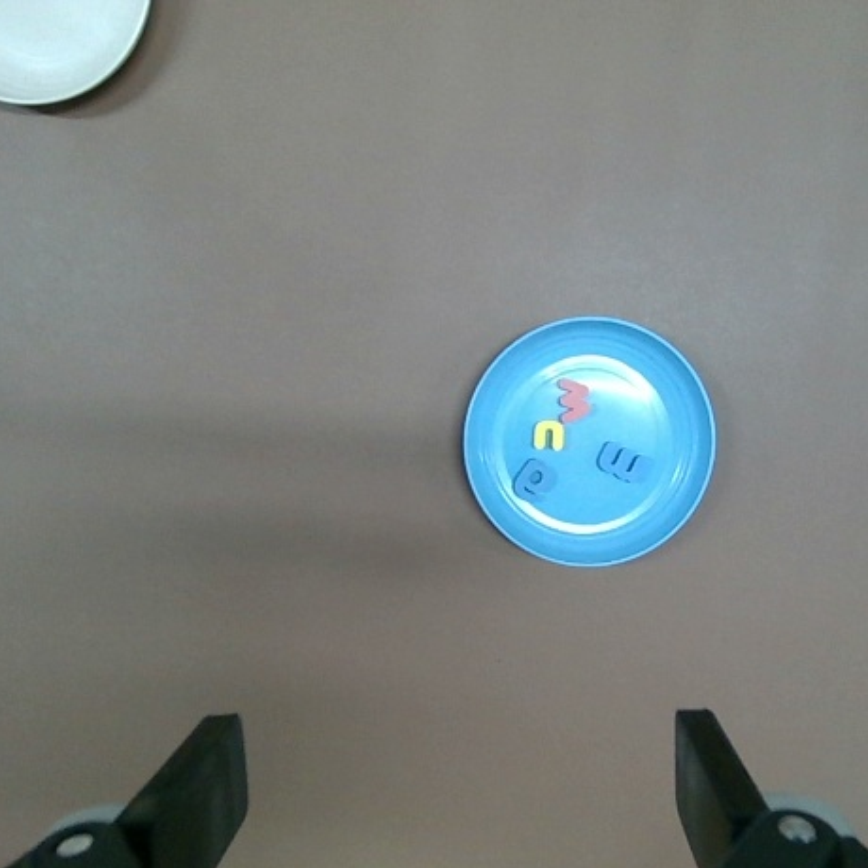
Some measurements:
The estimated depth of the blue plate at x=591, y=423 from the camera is 23.2in.
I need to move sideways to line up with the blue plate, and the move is 3.2in right.
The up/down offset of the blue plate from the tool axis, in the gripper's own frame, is 1.4in up.
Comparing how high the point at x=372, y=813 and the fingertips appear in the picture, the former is lower.
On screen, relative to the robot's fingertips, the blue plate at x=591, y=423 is higher.
